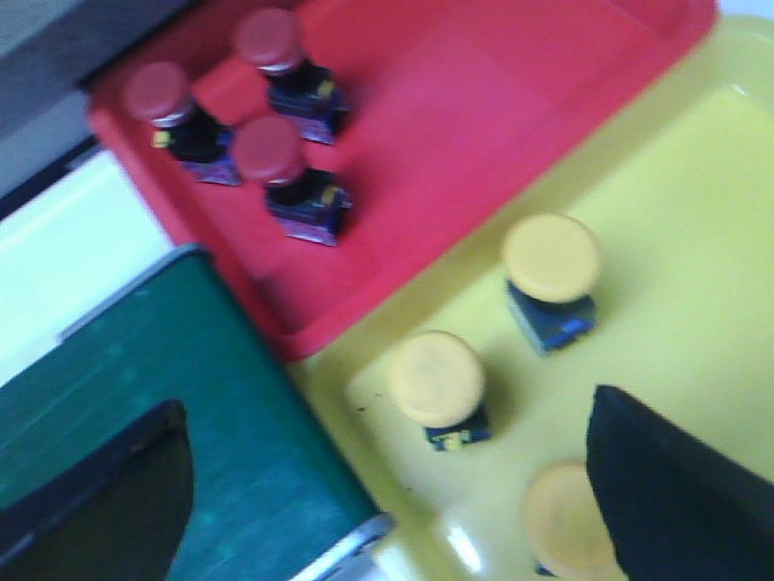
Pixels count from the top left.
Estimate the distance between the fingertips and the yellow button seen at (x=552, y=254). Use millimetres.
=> 146
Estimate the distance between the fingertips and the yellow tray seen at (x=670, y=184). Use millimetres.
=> 268
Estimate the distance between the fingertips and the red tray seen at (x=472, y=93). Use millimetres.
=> 298
